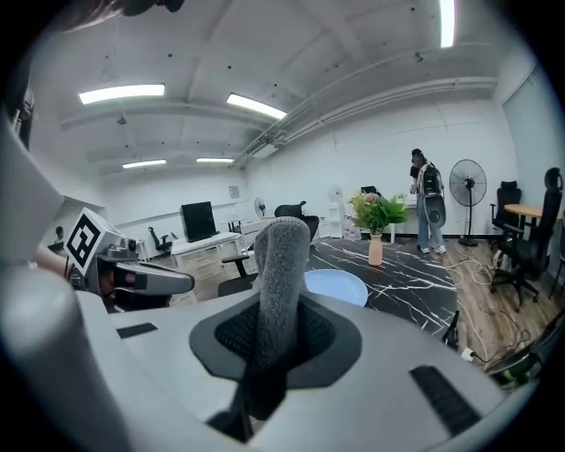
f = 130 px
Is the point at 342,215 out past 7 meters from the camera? no
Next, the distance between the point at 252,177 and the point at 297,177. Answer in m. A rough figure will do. 2.5 meters
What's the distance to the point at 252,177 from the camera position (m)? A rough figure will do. 5.5 meters
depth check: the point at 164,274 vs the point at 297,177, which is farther the point at 297,177
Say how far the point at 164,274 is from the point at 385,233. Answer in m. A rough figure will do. 3.2 meters
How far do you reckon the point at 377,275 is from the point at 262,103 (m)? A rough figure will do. 2.8 meters
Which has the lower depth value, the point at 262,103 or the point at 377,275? the point at 377,275
